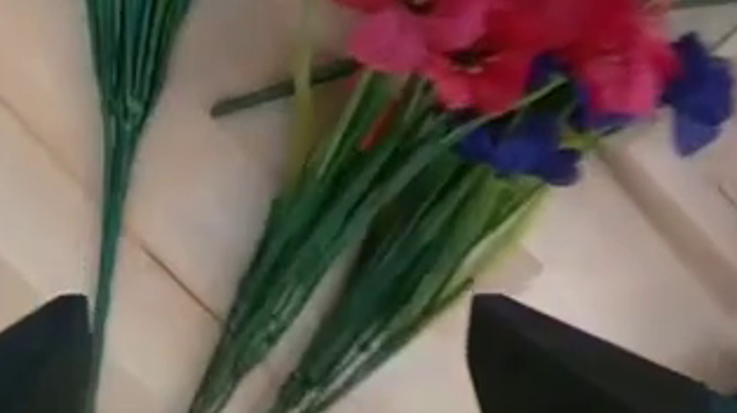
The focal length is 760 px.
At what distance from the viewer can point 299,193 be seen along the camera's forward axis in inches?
9.97

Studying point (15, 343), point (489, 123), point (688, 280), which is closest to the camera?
point (15, 343)

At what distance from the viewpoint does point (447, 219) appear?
0.831 ft

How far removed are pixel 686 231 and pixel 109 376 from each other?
0.678 ft

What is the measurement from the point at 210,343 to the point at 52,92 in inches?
4.13

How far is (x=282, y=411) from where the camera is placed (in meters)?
0.282

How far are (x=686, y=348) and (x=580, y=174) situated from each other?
8.4cm

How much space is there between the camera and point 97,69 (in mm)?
235

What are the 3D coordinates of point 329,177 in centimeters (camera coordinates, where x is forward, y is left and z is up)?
(25.0, 1.3, 1.0)

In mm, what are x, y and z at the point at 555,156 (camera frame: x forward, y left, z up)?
(243, -54, 15)

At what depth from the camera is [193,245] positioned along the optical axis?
262mm

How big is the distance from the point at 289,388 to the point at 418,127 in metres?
0.107

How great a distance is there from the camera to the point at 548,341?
0.092 m

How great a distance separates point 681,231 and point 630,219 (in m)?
0.017

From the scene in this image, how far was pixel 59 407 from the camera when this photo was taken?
0.279ft

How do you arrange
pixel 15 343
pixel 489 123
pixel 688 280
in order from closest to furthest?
1. pixel 15 343
2. pixel 489 123
3. pixel 688 280

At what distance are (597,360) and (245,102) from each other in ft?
0.595

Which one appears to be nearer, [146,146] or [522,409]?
[522,409]

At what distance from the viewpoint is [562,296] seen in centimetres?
27.8

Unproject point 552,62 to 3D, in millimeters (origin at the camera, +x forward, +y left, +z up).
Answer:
(219, -48, 39)

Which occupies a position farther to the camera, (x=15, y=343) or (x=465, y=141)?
(x=465, y=141)

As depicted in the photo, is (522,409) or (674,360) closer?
(522,409)

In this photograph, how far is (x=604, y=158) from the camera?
0.266 meters
